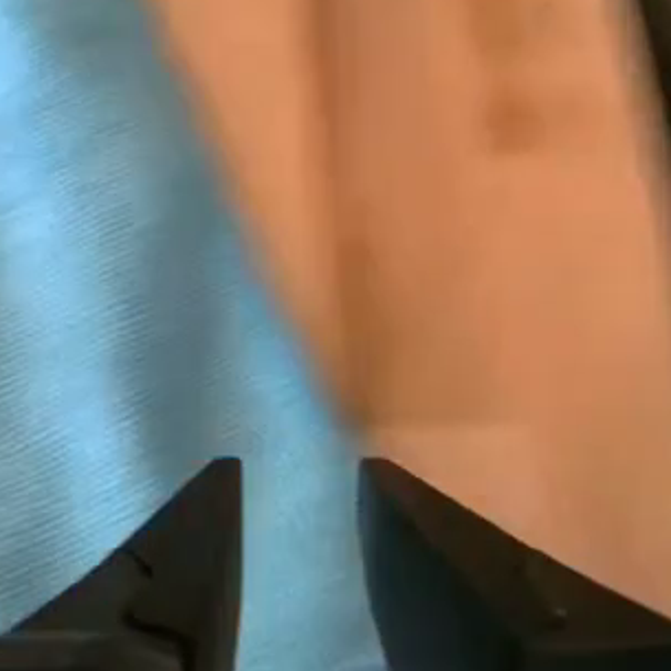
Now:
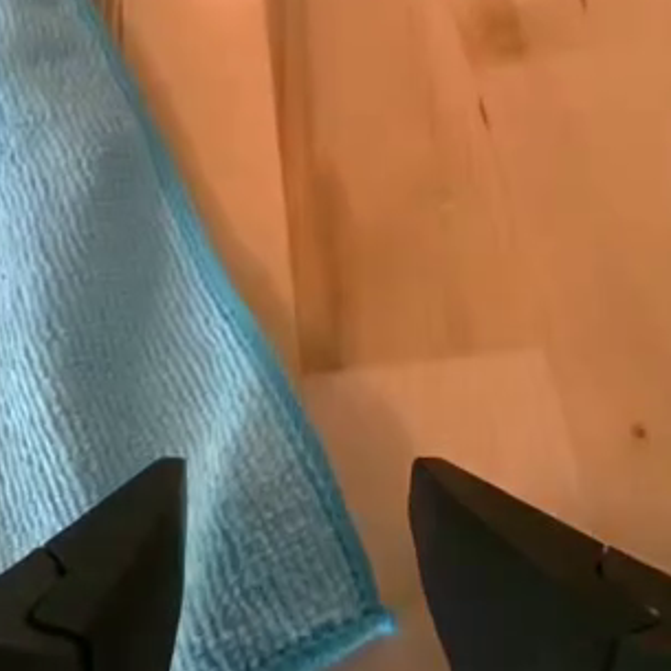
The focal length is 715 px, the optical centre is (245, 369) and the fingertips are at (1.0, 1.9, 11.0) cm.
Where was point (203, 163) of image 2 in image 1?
[257, 208]
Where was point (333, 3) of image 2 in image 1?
[375, 50]
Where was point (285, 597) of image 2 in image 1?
[316, 645]
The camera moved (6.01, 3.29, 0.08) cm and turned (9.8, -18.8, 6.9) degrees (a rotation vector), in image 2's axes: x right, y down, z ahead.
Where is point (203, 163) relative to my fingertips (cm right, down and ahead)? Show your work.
Match in image 1: (257, 208)
Lens distortion: small
Corrected for the turn = (257, 208) rotated by (-9.8, 18.8, -6.9) degrees = (485, 313)
Disparity in x = 485 - 203 = 282 px
Pixels from centre = 485 - 245 = 240 px
Depth = (focal length * move right - pixels from centre * move ahead) / disparity = (715 * 6.01 - 240 * 0.08) / 282 = (4297.15 - 19.2) / 282 = 4277.95 / 282 = 15.2 cm
Right of the camera = (x - centre x) * depth / focal length = (203 - 245) * 15.2 / 715 = -0.9 cm
Down from the camera = (y - centre y) * depth / focal length = (163 - 369) * 15.2 / 715 = -4.4 cm
Offset = (right, down, depth) - fingertips = (-0.9, -4.4, 15.2) - (1.0, 1.9, 11.0) = (-1.9, -6.3, 4.2) cm
Between the fingers? no
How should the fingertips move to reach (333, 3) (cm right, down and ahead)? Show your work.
Match in image 1: (375, 50)
Lens distortion: small
Corrected for the turn = (375, 50) rotated by (-9.8, 18.8, -6.9) degrees = (589, 134)
Disparity in x = 589 - 333 = 256 px
Pixels from centre = 589 - 245 = 344 px
Depth = (focal length * move right - pixels from centre * move ahead) / disparity = (715 * 6.01 - 344 * 0.08) / 256 = (4297.15 - 27.52) / 256 = 4269.63 / 256 = 16.7 cm
Right of the camera = (x - centre x) * depth / focal length = (333 - 245) * 16.7 / 715 = 2.1 cm
Down from the camera = (y - centre y) * depth / focal length = (3 - 369) * 16.7 / 715 = -8.5 cm
Offset = (right, down, depth) - fingertips = (2.1, -8.5, 16.7) - (1.0, 1.9, 11.0) = (1.1, -10.4, 5.7) cm
Between the fingers? no
